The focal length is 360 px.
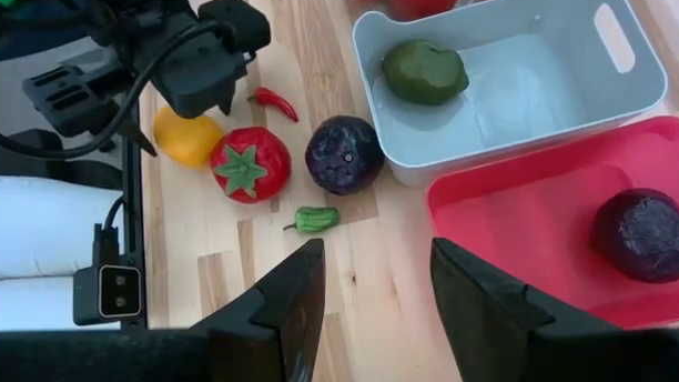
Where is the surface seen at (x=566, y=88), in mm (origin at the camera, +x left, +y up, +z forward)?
(-204, 92, 321)

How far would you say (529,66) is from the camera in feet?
1.10

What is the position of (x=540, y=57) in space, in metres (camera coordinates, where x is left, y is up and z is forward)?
(-0.189, 0.126, 0.335)

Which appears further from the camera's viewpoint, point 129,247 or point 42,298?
point 42,298

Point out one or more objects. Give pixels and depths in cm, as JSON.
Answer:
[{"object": "red tomato", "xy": [249, 167], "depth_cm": 29.5}]

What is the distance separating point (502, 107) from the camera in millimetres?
329

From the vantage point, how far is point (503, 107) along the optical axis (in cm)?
32.9

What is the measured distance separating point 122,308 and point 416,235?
10.23 inches

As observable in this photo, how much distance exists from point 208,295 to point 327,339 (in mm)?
118

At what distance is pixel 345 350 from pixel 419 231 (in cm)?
11.8

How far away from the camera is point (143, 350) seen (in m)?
0.04

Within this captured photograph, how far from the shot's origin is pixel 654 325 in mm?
210

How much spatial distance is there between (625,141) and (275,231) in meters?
0.29

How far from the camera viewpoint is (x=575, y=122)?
311mm

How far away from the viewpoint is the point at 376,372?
28.9 centimetres

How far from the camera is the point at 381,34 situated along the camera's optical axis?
0.31m

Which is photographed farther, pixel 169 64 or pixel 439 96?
pixel 439 96

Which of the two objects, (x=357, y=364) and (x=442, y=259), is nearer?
(x=442, y=259)
